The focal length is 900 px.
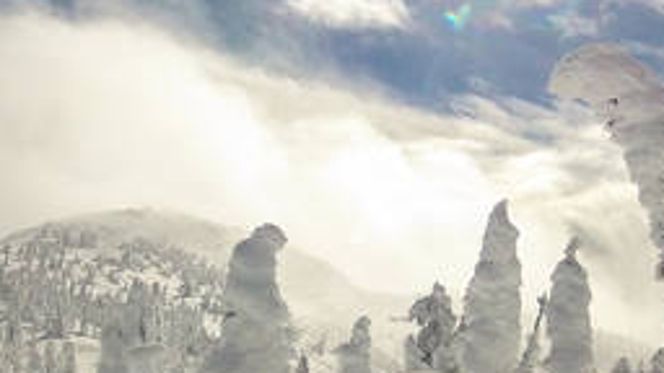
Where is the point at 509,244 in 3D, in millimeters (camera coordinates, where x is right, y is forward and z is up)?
(8217, 41014, -2704)

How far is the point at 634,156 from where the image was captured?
22.3m

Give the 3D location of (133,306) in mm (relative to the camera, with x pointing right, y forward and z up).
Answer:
(-10689, 49929, -6642)

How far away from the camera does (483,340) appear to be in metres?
39.6

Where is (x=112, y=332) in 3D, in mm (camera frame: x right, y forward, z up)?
(-11984, 50607, -8165)

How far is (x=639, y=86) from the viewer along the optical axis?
2222 centimetres

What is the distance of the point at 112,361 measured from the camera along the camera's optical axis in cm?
4972

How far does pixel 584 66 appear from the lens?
2235 centimetres

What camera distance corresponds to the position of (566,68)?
2237 centimetres

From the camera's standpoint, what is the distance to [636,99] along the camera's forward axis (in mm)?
22242

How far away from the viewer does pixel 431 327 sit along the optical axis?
51.9 m

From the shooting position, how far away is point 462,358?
40.0 m
